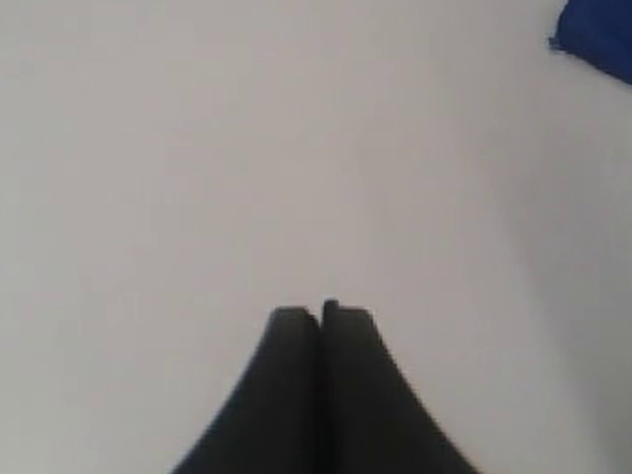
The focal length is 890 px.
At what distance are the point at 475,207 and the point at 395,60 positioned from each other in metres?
0.092

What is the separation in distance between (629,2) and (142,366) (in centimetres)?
30.5

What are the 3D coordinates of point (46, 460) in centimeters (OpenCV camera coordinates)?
(-10.9, 8.9, 37.3)

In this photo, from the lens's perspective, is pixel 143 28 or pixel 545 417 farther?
pixel 143 28

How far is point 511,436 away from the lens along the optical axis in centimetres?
37.1

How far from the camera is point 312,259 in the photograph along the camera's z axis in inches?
16.03

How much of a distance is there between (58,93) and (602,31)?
0.280 m

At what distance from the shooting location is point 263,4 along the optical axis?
473 millimetres

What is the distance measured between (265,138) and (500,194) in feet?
0.382

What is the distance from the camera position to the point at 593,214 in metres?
0.412

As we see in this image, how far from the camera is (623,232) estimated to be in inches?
16.05

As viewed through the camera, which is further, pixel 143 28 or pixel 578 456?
pixel 143 28

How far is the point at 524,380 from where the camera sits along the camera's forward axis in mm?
380

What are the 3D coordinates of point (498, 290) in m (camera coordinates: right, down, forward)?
(0.080, 0.023, 0.398)

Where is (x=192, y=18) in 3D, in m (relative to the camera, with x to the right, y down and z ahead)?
(-0.067, -0.117, 0.470)

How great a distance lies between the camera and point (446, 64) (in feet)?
1.482

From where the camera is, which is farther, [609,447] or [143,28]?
[143,28]

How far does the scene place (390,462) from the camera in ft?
0.269

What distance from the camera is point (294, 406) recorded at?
0.092 metres

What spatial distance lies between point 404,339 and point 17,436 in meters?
0.165

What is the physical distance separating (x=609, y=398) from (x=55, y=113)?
0.953 ft
